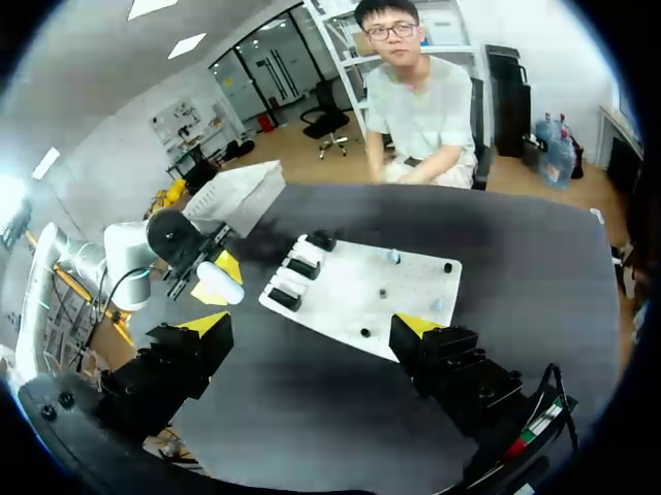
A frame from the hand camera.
Input: Compare the depth of pixel (277,267) and pixel (276,138); which is closer to the camera?
Output: Weighing pixel (277,267) against pixel (276,138) for camera distance, the nearer is pixel (277,267).
Input: depth of pixel (216,268)
Measure in cm.
Output: As far as I can tell, pixel (216,268) is 20.7 cm from the camera.
Input: Does pixel (216,297) lie farther from the camera than pixel (265,147)? Answer yes or no.
Output: no
Input: Can you tell how far pixel (461,109) is from the camera (cm)?
Output: In camera coordinates, pixel (461,109) has a depth of 49.6 cm.
Input: How far is pixel (216,268) located from pixel (216,297) (cm)?
Output: A string stretched from pixel (216,268) to pixel (216,297) would measure 3.3 cm.
Input: Report the depth value at pixel (341,107). Measure in cm.
Output: The z-distance from the camera to pixel (341,107) is 307.6 cm.
Input: Roughly how far is pixel (276,138) from pixel (277,267) in the actual scene (cm)?
Output: Between pixel (276,138) and pixel (277,267), the distance is 395.9 cm.
